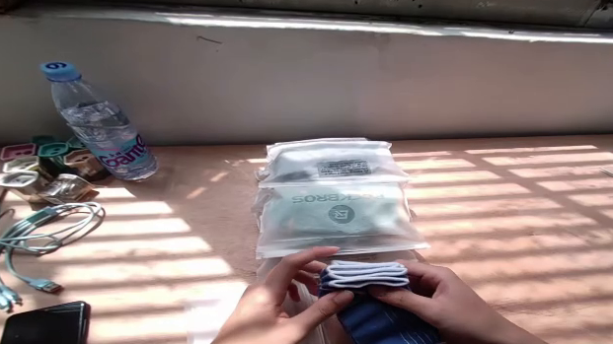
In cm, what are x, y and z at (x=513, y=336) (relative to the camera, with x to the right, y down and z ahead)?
(17.7, 18.4, 21.0)

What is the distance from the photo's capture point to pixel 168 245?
413mm

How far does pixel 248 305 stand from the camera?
0.802 ft

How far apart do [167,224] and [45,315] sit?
181 mm

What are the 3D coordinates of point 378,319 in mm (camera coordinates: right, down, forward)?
(66, 182, 251)

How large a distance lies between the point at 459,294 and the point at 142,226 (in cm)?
41.9

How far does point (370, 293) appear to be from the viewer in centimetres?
25.5

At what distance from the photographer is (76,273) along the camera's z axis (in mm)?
380

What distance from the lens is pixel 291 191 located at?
39.0 centimetres

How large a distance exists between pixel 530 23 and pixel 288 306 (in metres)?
0.654

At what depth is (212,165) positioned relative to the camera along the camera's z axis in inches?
22.10

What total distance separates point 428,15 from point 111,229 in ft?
2.017

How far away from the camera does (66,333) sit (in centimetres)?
30.1

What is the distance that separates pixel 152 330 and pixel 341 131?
19.68 inches

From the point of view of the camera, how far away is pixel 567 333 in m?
0.268

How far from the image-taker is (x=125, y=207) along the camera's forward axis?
1.580 feet

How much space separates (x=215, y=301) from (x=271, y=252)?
10.2 centimetres

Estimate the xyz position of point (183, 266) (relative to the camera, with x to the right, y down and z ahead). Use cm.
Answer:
(-15.4, 15.8, 38.1)
